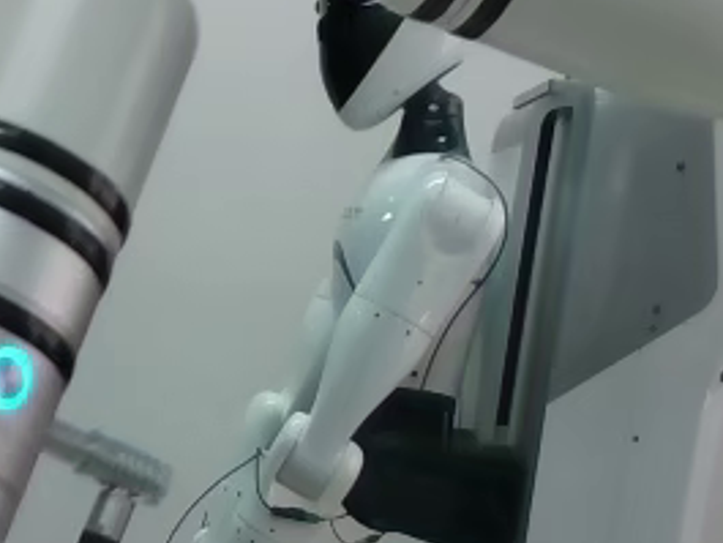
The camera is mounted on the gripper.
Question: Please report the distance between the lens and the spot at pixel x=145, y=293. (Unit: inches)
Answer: approximately 100.3 in

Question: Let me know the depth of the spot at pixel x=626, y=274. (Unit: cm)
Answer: approximately 196.8 cm

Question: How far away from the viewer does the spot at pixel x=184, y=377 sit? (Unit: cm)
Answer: approximately 255.4 cm

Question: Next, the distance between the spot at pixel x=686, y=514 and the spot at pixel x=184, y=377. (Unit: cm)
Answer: approximately 86.7 cm

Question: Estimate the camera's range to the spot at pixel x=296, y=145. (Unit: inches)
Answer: approximately 101.5 in

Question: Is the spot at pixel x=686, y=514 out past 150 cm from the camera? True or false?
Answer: true

